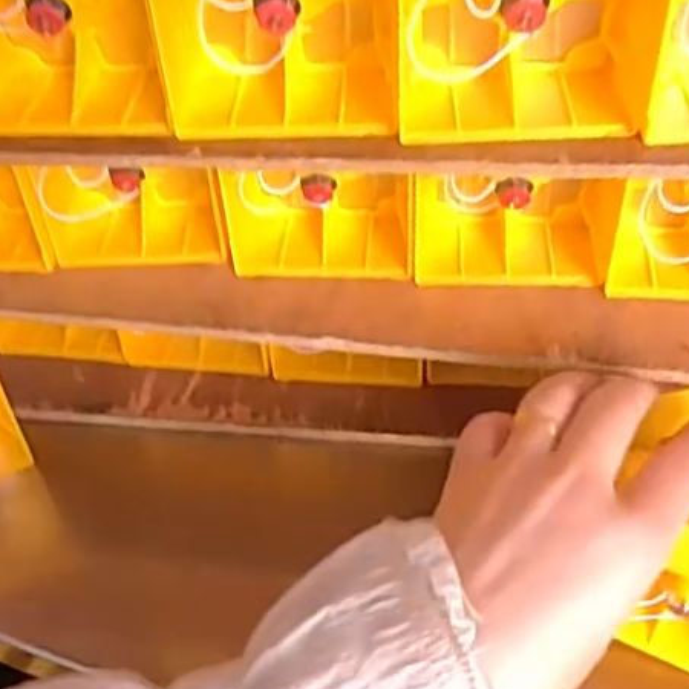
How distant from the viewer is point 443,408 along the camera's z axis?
1.578 ft

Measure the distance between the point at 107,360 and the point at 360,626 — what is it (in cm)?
29.6

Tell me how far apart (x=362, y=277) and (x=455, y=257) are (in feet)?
0.142

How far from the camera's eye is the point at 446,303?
0.400 m

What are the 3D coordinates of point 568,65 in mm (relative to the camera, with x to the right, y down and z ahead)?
(82, -103, 340)

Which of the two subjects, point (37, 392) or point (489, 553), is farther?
point (37, 392)

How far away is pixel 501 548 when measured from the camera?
28.3cm

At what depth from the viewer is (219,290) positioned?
0.415m

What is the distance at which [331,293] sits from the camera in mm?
408

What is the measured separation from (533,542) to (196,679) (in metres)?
0.115

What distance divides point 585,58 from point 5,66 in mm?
221

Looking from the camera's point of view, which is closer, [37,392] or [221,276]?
[221,276]

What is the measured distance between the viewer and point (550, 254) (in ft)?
1.354

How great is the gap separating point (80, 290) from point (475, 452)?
0.206 meters

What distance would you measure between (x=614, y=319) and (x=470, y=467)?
0.106 m

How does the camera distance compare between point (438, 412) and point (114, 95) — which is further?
point (438, 412)

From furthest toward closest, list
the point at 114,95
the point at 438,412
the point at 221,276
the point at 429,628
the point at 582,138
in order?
the point at 438,412
the point at 221,276
the point at 114,95
the point at 582,138
the point at 429,628

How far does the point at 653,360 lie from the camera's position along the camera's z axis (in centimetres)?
36.8

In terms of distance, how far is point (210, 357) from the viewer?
1.669 feet

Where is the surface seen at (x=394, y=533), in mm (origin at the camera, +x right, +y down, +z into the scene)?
(16, 63, 299)

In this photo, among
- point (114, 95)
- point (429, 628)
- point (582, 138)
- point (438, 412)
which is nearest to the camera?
point (429, 628)

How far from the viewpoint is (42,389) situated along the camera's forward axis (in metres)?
0.505

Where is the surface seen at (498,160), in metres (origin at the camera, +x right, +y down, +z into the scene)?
(0.052, -0.063, 0.312)
